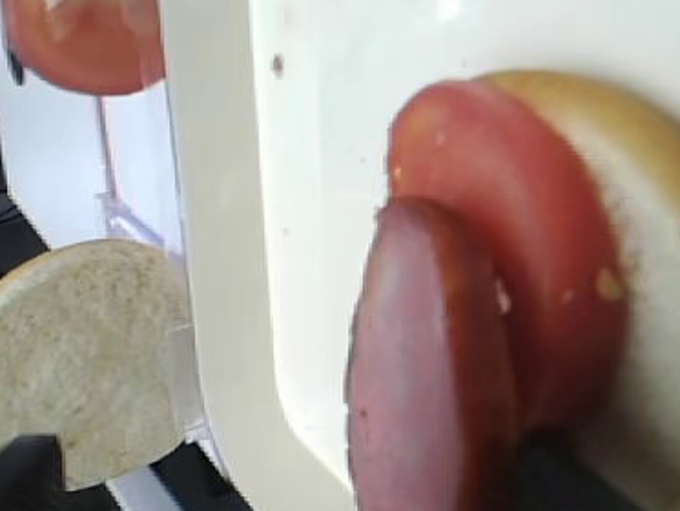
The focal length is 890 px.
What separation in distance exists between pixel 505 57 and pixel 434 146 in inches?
1.02

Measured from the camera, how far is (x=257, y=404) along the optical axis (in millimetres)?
293

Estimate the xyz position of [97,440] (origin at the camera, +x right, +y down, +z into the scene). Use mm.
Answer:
(-87, 67, 317)

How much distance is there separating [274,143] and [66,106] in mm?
269

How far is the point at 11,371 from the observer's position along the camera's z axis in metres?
0.293

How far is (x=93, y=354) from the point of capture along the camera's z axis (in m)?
0.306

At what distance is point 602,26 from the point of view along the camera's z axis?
139 mm

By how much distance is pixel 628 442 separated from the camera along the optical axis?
132 mm

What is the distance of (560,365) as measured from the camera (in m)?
0.125

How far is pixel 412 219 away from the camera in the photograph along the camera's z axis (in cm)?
13.2

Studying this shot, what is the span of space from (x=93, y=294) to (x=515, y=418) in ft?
0.689

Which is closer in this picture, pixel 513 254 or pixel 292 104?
pixel 513 254

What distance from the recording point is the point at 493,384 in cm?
12.0

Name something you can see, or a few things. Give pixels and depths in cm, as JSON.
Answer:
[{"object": "tray", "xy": [232, 214], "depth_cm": 27.0}]

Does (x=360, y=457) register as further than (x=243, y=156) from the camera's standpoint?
No

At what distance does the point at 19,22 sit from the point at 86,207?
248 mm

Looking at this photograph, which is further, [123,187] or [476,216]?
[123,187]

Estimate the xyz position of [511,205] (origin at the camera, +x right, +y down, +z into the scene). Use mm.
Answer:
(25, -7, 130)
